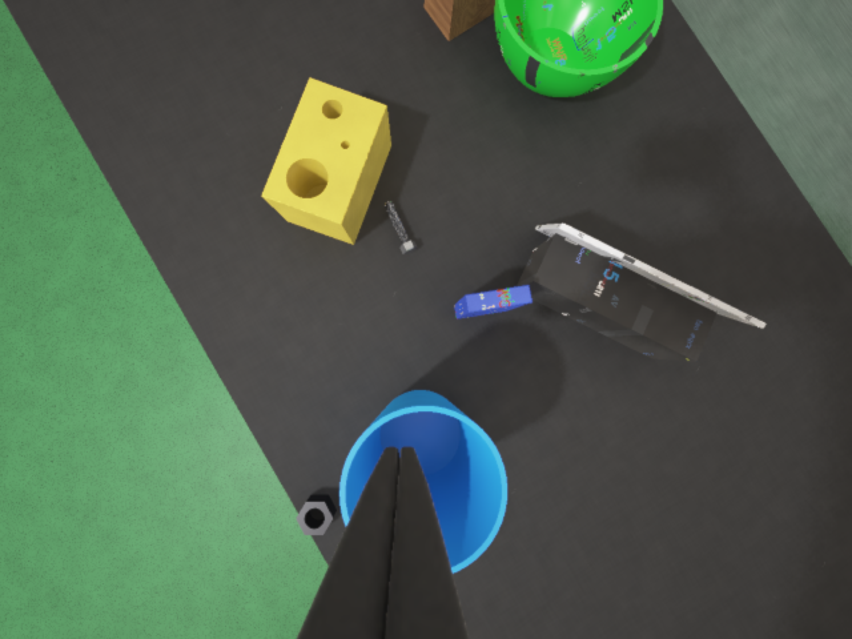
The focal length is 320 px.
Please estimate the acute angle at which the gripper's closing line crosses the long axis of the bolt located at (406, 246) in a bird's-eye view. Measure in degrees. 66
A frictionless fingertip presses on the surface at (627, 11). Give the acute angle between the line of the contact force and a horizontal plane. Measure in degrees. 22
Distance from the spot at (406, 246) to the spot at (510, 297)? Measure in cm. 10
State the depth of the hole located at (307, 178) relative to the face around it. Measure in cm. 4
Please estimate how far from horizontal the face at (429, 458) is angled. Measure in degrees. 0
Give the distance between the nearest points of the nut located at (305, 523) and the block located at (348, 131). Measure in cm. 22
